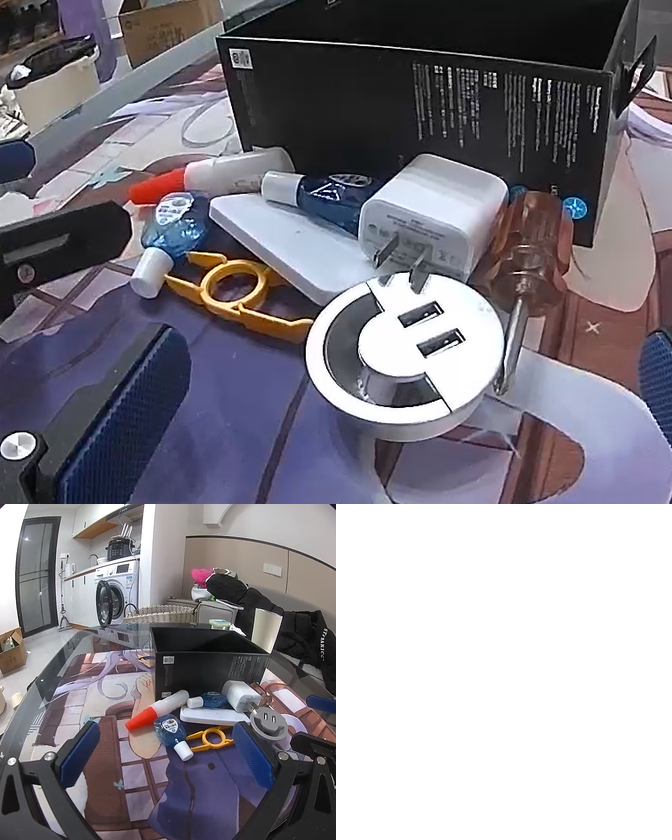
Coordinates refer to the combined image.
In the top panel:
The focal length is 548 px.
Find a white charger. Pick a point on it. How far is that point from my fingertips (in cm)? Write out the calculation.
Where the fingertips would meet: at (420, 330), depth ≈ 12.9 cm
White charger: at (435, 215), depth ≈ 18.1 cm
Ahead = object depth - fingertip depth = 18.1 - 12.9 = 5.2 cm
Right of the fingertips ≈ 0.5 cm
Down from the fingertips ≈ -2.5 cm
Straight-line distance = sqrt(ahead^2 + right^2 + down^2) = sqrt(5.2^2 + 0.5^2 + (-2.5)^2) = 5.8 cm
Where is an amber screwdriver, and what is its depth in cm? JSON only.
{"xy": [524, 266], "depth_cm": 17.3}
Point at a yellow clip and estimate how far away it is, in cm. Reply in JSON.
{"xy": [235, 288], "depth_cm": 20.4}
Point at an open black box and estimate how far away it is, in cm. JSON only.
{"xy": [435, 86], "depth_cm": 20.1}
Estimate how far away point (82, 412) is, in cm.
7.1
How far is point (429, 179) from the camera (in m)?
0.200
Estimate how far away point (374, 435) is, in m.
0.142
